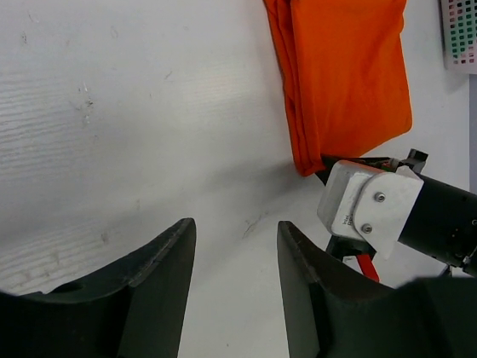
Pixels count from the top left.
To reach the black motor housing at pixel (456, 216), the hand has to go right.
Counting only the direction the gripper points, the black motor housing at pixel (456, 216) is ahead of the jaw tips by 5 centimeters.
